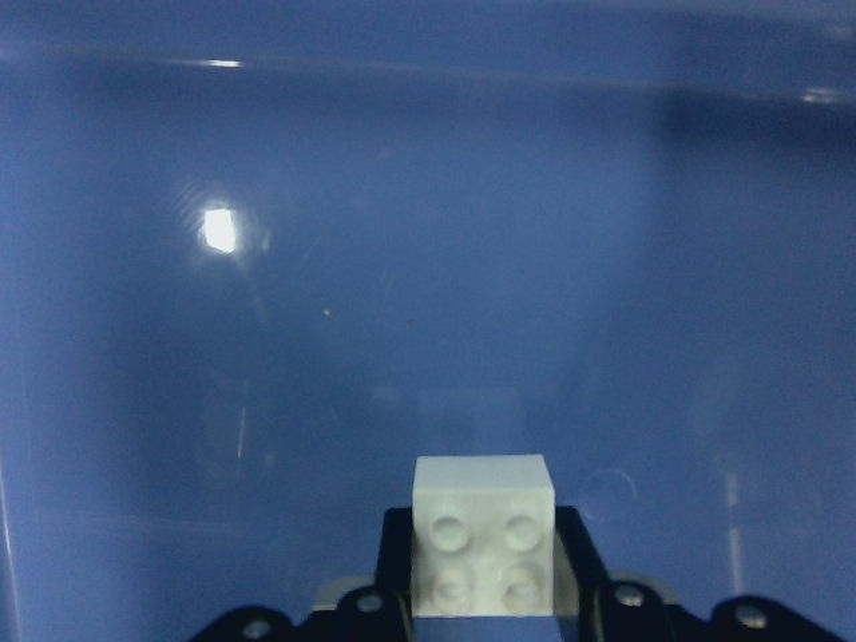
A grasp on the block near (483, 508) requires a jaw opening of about 0.032 m.
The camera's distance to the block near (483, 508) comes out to 0.144 m.
